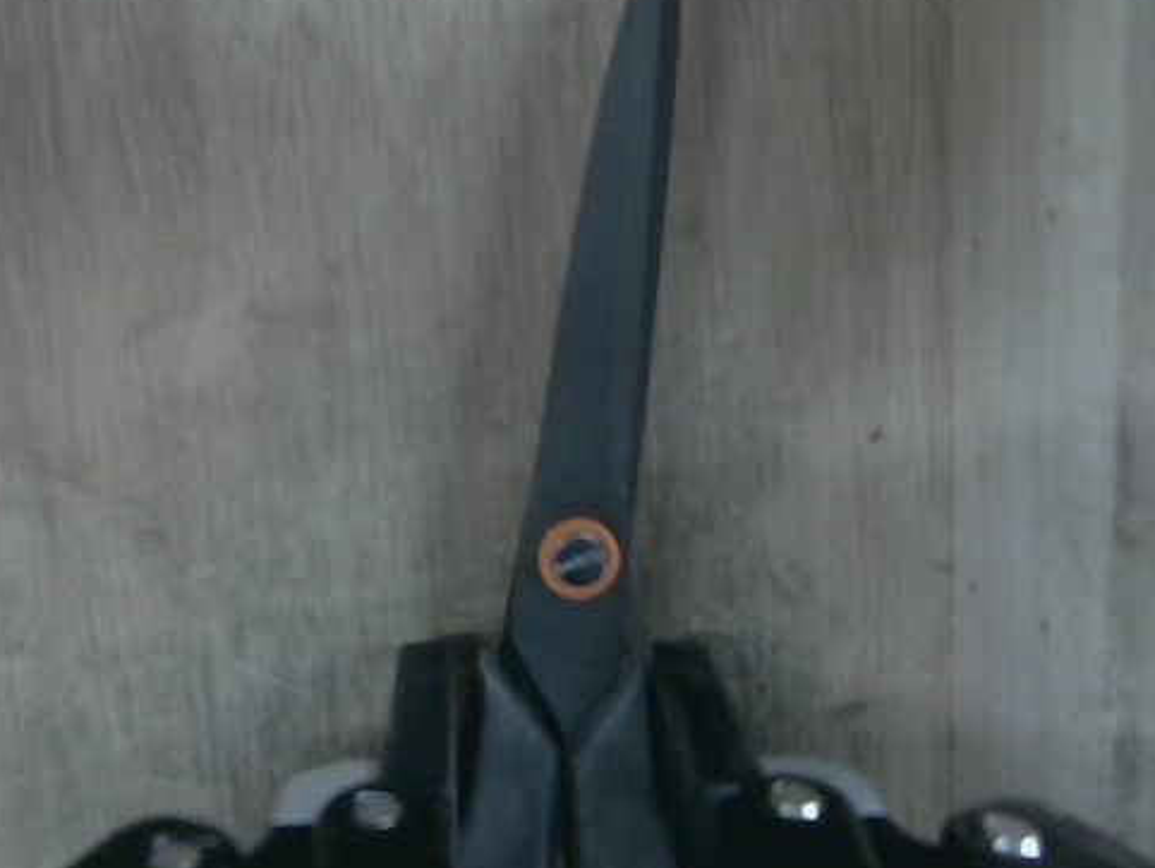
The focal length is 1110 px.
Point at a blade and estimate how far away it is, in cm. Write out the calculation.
Position in the image: (564, 634)
Endpoints: (557, 721), (619, 26)
Apparent size = √((619 - 557)² + (721 - 26)²) = 698 px
True size ≈ 8.8 cm
Distance = focal length · true size / apparent size = 1110 · 8.8 / 698 = 14.0 cm
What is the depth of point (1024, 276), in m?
0.14
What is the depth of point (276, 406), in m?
0.15
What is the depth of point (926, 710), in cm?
16.8
